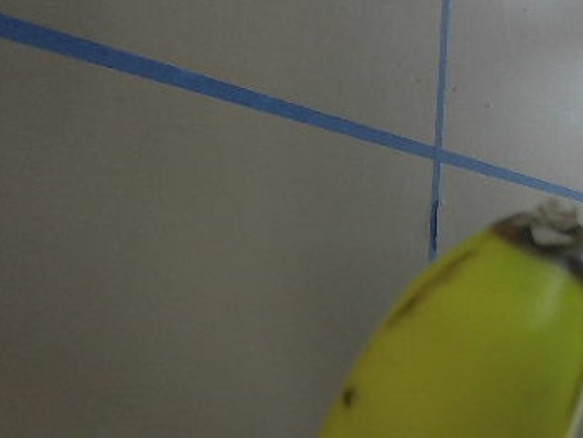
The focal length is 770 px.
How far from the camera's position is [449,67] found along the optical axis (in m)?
0.61

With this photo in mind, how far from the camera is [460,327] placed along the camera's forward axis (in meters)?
0.13

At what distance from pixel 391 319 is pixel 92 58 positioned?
0.822ft

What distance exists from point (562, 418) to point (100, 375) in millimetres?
279

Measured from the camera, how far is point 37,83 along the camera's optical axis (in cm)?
33.3

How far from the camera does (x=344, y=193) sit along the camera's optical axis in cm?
50.7

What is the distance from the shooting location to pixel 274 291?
0.46 metres

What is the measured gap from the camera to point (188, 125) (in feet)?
1.31

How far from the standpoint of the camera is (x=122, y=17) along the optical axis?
36.7 centimetres

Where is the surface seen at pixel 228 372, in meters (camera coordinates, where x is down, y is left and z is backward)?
(0.084, 0.035, -0.428)

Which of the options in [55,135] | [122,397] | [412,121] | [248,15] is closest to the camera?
[55,135]

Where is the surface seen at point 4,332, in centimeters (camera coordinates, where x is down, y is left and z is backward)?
(4.7, 12.0, -32.6)

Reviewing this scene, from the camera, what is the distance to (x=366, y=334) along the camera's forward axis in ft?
1.74

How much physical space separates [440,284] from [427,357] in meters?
0.01

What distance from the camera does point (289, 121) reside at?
1.521ft

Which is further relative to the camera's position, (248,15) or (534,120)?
(534,120)

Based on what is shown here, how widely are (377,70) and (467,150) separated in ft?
0.47

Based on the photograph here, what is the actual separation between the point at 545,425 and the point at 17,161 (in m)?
0.27

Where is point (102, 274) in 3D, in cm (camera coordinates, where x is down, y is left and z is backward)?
(2.6, 8.8, -36.2)

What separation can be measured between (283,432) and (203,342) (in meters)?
0.09

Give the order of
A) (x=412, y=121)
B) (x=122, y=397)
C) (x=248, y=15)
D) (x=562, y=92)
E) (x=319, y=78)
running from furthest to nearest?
(x=562, y=92)
(x=412, y=121)
(x=319, y=78)
(x=248, y=15)
(x=122, y=397)

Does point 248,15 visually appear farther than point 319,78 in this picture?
No

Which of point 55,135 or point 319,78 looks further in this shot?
point 319,78
